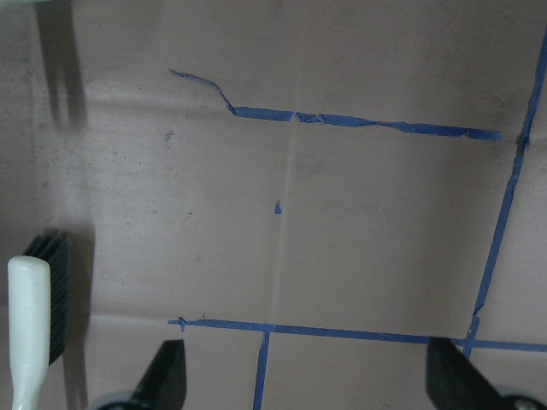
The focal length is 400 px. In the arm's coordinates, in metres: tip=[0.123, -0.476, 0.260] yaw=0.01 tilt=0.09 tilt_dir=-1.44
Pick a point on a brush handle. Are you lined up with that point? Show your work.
Brush handle: at (29, 273)
Spot straight below the gripper: (284, 210)
Gap right in the image ≈ -0.242 m
Gap up in the image ≈ -0.044 m
Image right, in the arm's axes = (cos(yaw), sin(yaw)) = (cos(0.01), sin(0.01)) = (1.000, 0.010)
Image up, in the arm's axes = (-sin(yaw), cos(yaw)) = (-0.010, 1.000)
Move = gap right × image right + gap up × image up = -0.242 × (1.000, 0.010) + (-0.044) × (-0.010, 1.000) = (-0.242, -0.046) m
New position = tip + move = (0.123, -0.476) + (-0.242, -0.046) = (-0.119, -0.522) m
Distance to move = √((-0.242)² + (-0.046)²) = 0.246 m
Lined up (within 0.02 m)? 0.246 ≥ 0.02, so no
